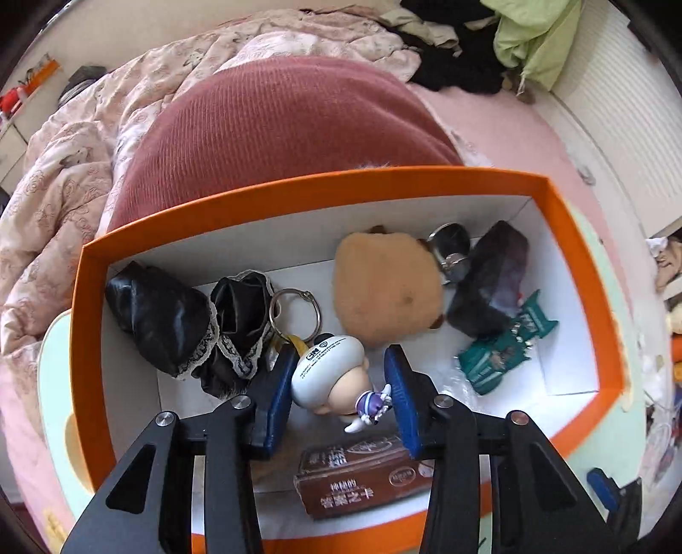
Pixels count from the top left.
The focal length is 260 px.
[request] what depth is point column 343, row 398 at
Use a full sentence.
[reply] The estimated depth of point column 343, row 398 from the camera is 3.5 inches.
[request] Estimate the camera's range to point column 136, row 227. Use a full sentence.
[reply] The distance from the camera to point column 136, row 227 is 3.1 inches.
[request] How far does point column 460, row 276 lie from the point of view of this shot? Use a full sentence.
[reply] The estimated depth of point column 460, row 276 from the camera is 4.6 inches.
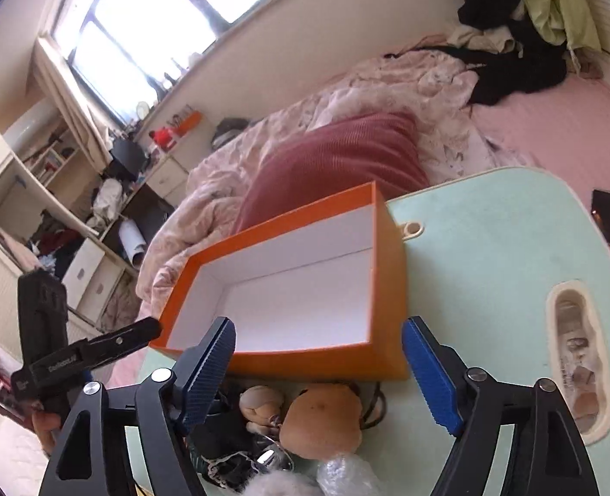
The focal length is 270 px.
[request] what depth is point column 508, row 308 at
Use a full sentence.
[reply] The estimated depth of point column 508, row 308 from the camera is 5.1 inches.
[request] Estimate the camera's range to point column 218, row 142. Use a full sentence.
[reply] The distance from the camera to point column 218, row 142 is 53.8 inches.
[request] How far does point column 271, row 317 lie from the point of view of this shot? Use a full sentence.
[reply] The estimated depth of point column 271, row 317 from the camera is 10.5 inches.
